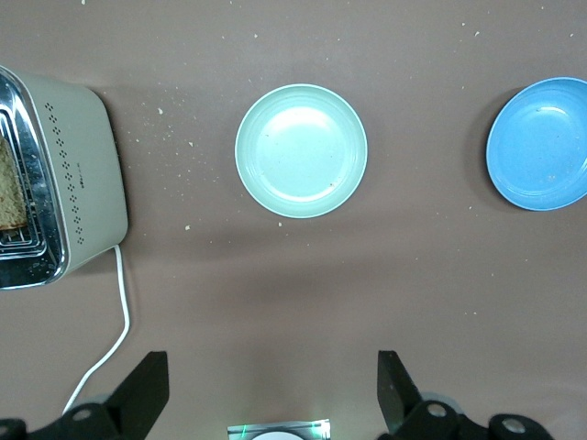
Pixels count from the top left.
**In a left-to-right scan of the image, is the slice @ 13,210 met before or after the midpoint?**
before

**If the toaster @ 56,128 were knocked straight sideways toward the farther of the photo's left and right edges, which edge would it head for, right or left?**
right

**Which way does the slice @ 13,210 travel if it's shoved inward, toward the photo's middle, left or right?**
right

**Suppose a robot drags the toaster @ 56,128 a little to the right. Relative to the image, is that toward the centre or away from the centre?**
toward the centre

